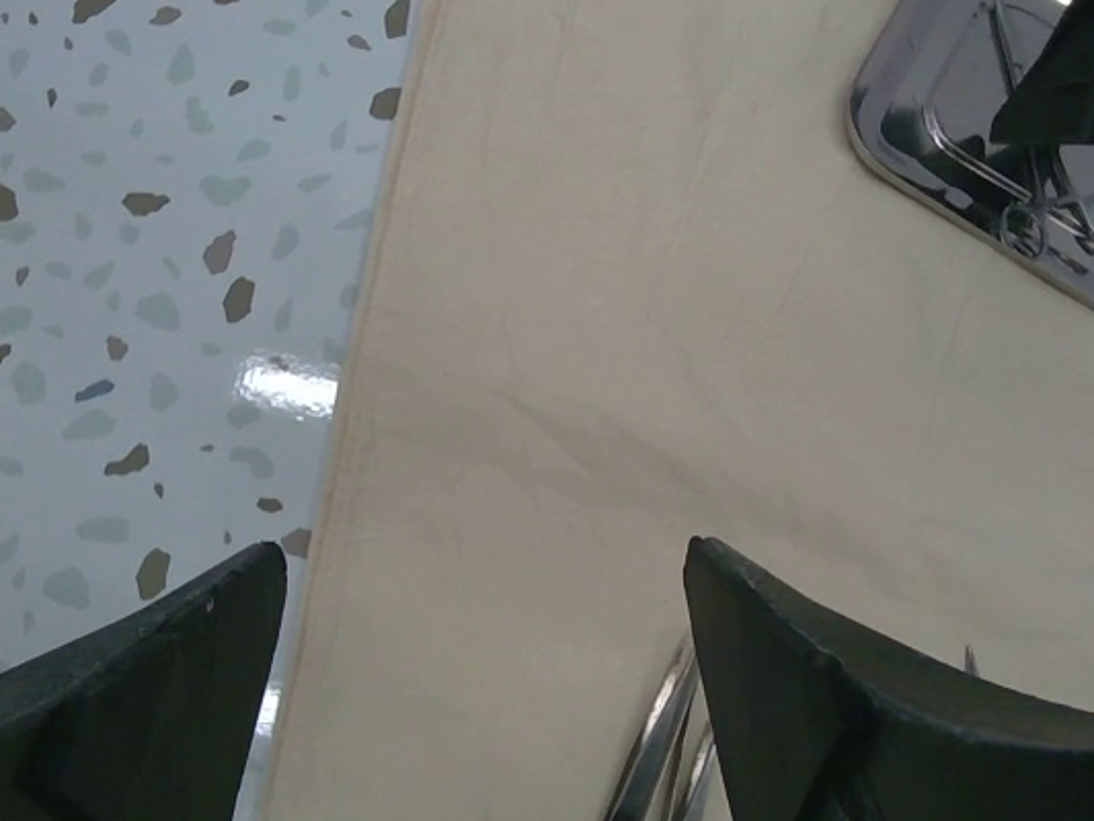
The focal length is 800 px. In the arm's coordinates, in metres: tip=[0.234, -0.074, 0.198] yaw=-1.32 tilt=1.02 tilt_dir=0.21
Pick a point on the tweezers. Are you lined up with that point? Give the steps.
Tweezers: pixel (655, 754)
Where the gripper would land if lowered straight down: (473, 560)
Offset right in the image ≈ 0.074 m
Offset up in the image ≈ -0.078 m
Image right, in the arm's axes = (cos(yaw), sin(yaw)) = (cos(-1.32), sin(-1.32)) = (0.248, -0.969)
Image up, in the arm's axes = (-sin(yaw), cos(yaw)) = (0.969, 0.248)
Move = offset right * image right + offset up * image up = 0.074 * (0.248, -0.969) + (-0.078) * (0.969, 0.248) = (-0.057, -0.091) m
New position = tip + move = (0.234, -0.074) + (-0.057, -0.091) = (0.177, -0.165) m
Distance to move = sqrt((-0.057)^2 + (-0.091)^2) = 0.107 m
Lined up (within 0.02 m)? 0.107 >= 0.02, so no
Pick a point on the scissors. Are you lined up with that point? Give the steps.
Scissors: pixel (1025, 220)
Where the gripper would land if lowered straight down: (473, 560)
Offset right in the image ≈ 0.258 m
Offset up in the image ≈ 0.157 m
Image right, in the arm's axes = (cos(yaw), sin(yaw)) = (cos(-1.32), sin(-1.32)) = (0.248, -0.969)
Image up, in the arm's axes = (-sin(yaw), cos(yaw)) = (0.969, 0.248)
Move = offset right * image right + offset up * image up = 0.258 * (0.248, -0.969) + 0.157 * (0.969, 0.248) = (0.216, -0.211) m
New position = tip + move = (0.234, -0.074) + (0.216, -0.211) = (0.450, -0.285) m
Distance to move = sqrt(0.216^2 + (-0.211)^2) = 0.302 m
Lined up (within 0.02 m)? 0.302 >= 0.02, so no
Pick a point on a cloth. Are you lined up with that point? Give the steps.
Cloth: pixel (655, 319)
Where the gripper would land if lowered straight down: (473, 560)
Offset right in the image ≈ 0.078 m
Offset up in the image ≈ 0.105 m
Image right, in the arm's axes = (cos(yaw), sin(yaw)) = (cos(-1.32), sin(-1.32)) = (0.248, -0.969)
Image up, in the arm's axes = (-sin(yaw), cos(yaw)) = (0.969, 0.248)
Move = offset right * image right + offset up * image up = 0.078 * (0.248, -0.969) + 0.105 * (0.969, 0.248) = (0.121, -0.050) m
New position = tip + move = (0.234, -0.074) + (0.121, -0.050) = (0.355, -0.124) m
Distance to move = sqrt(0.121^2 + (-0.050)^2) = 0.131 m
Lined up (within 0.02 m)? 0.131 >= 0.02, so no
